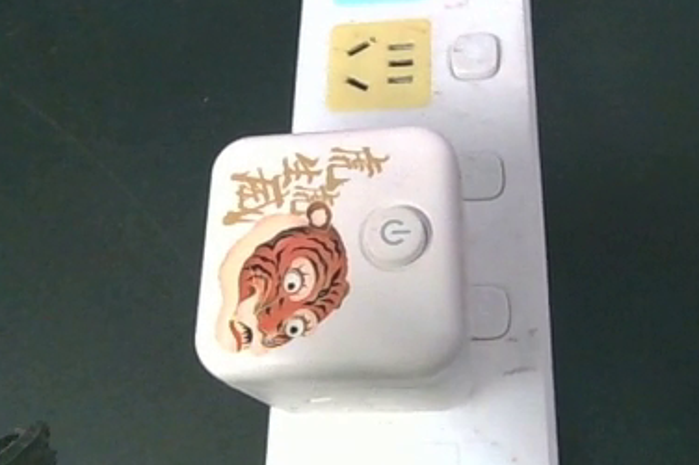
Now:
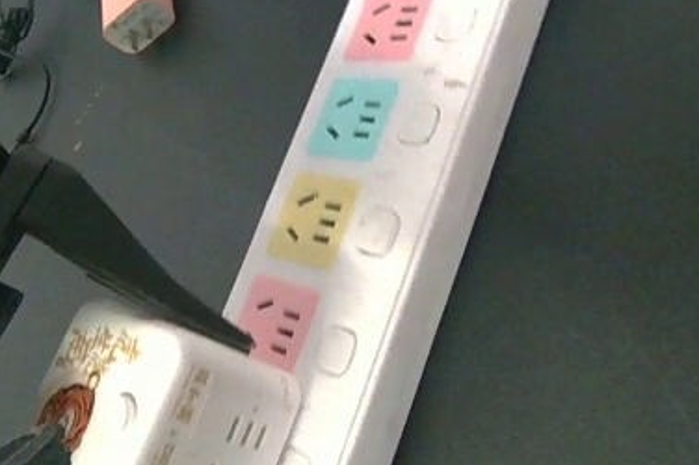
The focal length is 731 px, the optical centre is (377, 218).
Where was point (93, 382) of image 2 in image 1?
moved
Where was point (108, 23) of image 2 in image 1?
out of view
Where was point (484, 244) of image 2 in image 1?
hidden
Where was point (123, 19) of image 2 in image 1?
out of view
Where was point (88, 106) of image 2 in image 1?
out of view
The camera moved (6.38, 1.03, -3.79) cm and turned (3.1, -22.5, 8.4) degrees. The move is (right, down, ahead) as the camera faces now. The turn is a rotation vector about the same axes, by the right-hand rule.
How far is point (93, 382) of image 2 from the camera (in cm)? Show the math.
In image 1: it moved, so can't triangulate
Depth: about 20.8 cm
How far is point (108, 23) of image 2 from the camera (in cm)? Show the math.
In image 1: out of view, so can't triangulate
Depth: about 42.8 cm
